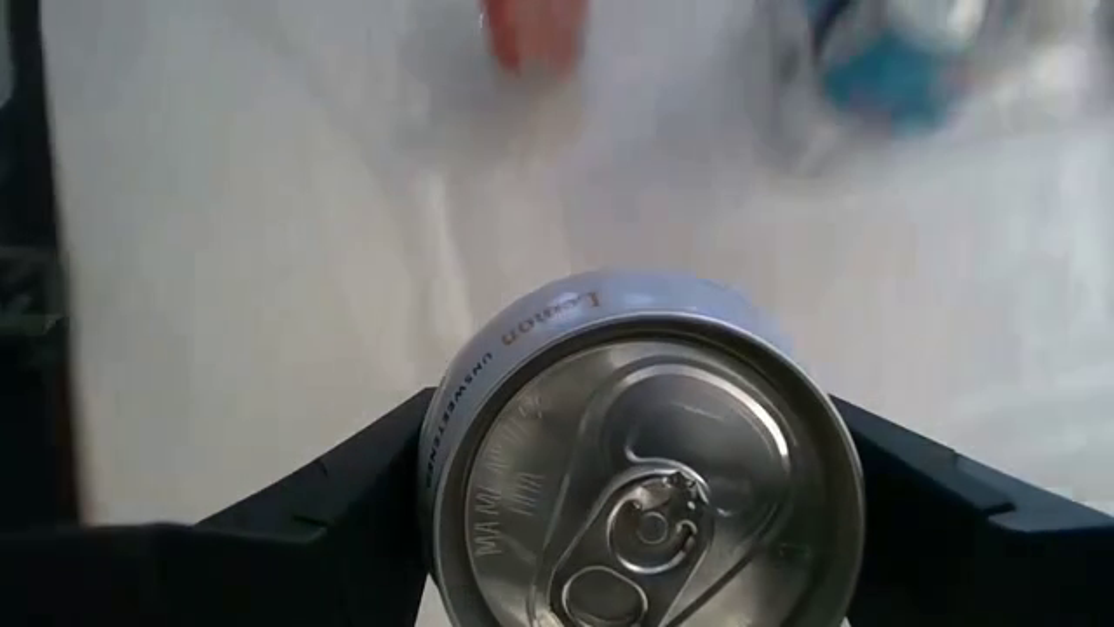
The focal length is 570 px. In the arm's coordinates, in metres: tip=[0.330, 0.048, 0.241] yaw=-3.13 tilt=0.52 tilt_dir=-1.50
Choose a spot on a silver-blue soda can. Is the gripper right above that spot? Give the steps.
Silver-blue soda can: at (644, 471)
Going straight down, the gripper lands at: (618, 411)
Gap right in the picture ≈ 0.001 m
Gap up in the picture ≈ -0.007 m
Picture right, in the arm's axes = (cos(yaw), sin(yaw)) = (cos(-3.13), sin(-3.13)) = (-1.000, -0.012)
Picture up, in the arm's axes = (-sin(yaw), cos(yaw)) = (0.012, -1.000)
Move = gap right × picture right + gap up × picture up = 0.001 × (-1.000, -0.012) + (-0.007) × (0.012, -1.000) = (-0.001, 0.007) m
New position = tip + move = (0.330, 0.048) + (-0.001, 0.007) = (0.329, 0.055) m
Distance to move = √((-0.001)² + 0.007²) = 0.007 m
Lined up (within 0.02 m)? 0.007 < 0.02, so yes
